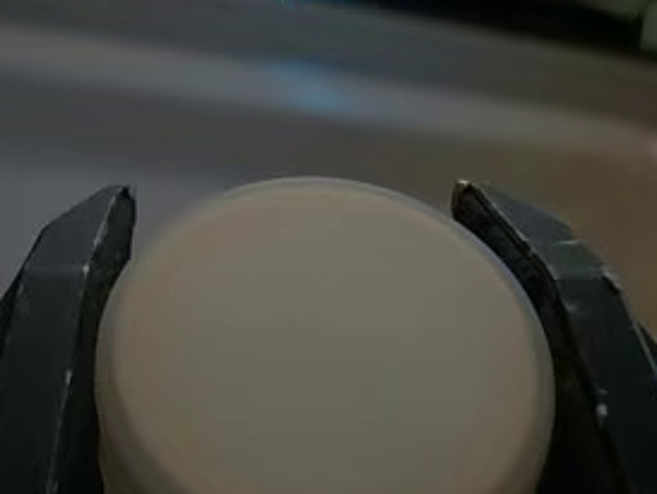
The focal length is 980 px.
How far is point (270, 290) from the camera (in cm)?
8.1
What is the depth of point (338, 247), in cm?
8.5
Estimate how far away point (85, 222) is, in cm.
9.2
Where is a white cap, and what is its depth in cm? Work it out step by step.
Location: (328, 396)
Edge pixels: (102, 418), (552, 418)
Span in pixels = 552 - 102 = 450 px
Actual span ≈ 3.4 cm
Distance from the camera = focal length × actual span / span in pixels = 980 × 3.4 / 450 = 7.4 cm
